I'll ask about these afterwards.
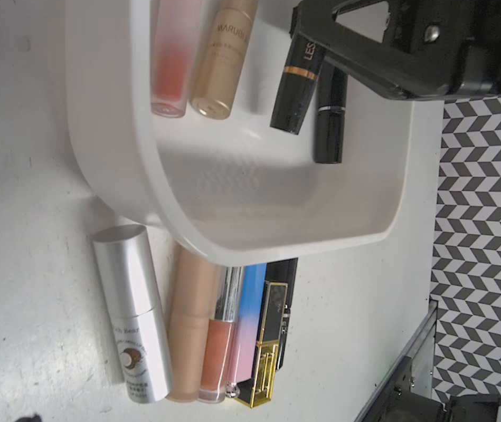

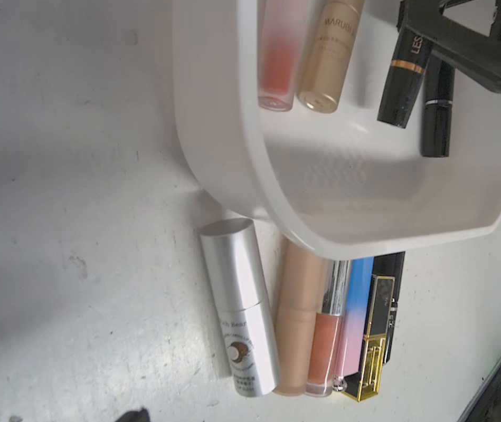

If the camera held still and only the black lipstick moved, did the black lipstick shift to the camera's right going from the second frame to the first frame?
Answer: no
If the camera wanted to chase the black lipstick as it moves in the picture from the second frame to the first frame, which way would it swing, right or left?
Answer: left
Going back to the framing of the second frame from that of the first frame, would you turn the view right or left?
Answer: left
